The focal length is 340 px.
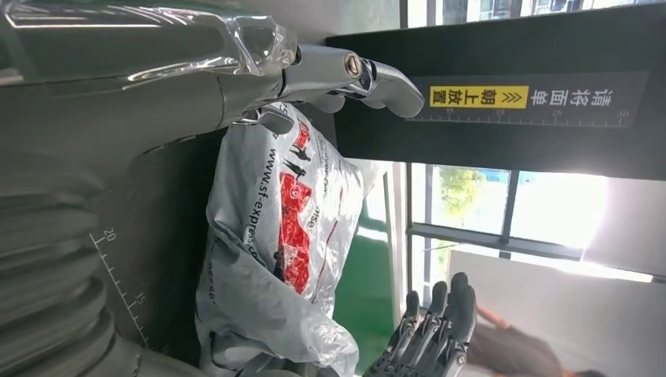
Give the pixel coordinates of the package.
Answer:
(276, 236)

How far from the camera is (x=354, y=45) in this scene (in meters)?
0.363

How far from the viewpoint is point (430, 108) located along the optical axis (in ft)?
1.143
